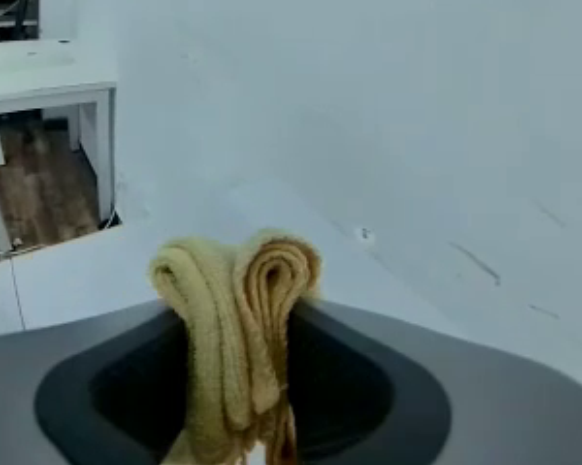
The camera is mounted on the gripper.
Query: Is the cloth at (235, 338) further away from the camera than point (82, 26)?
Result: no
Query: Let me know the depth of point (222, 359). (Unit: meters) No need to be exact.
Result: ~0.09m
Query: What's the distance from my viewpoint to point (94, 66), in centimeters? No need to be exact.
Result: ~91cm
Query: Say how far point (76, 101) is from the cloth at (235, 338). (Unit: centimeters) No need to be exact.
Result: ~118cm
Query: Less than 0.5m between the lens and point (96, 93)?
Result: no
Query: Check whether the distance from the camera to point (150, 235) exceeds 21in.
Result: no
